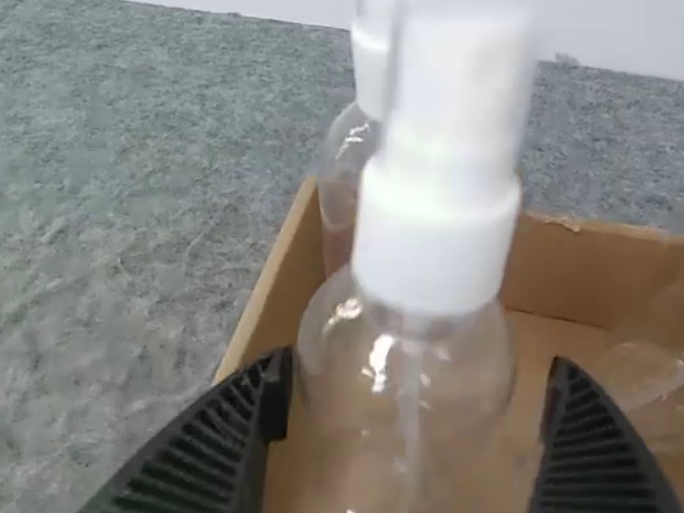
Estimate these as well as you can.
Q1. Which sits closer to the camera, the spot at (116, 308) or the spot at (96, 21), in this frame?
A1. The spot at (116, 308).

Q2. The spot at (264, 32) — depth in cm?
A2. 34.0 cm.

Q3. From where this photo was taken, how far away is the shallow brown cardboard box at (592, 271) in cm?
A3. 19.3 cm.

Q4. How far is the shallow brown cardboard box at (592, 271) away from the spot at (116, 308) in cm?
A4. 17.4 cm.

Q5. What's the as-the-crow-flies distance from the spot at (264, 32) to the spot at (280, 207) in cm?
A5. 14.0 cm.

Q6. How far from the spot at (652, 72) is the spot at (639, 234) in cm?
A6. 17.3 cm.

